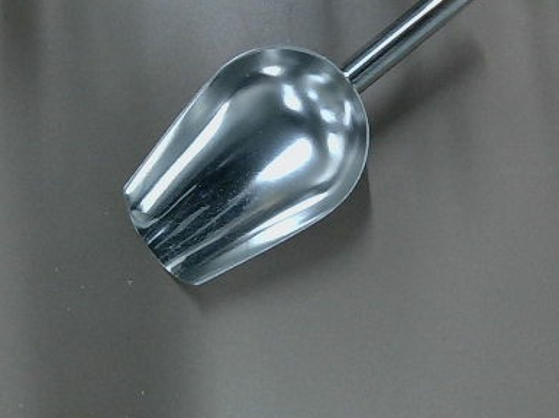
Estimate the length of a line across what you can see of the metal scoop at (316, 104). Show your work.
Physical span ≈ 7.8 cm
Endpoints: (261, 49), (366, 153)
Span in pixels = √((366 − 261)² + (153 − 49)²) = 148 px
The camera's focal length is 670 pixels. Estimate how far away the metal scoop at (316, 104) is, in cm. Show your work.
Depth = focal length × physical span / span in pixels = 670 × 7.8 / 148 = 35.3 cm
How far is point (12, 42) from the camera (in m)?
0.401
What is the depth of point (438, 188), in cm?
38.2
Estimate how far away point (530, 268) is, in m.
0.374
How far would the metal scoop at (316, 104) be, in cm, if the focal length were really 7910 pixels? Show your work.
Depth = focal length × physical span / span in pixels = 7910 × 7.8 / 148 = 416.9 cm
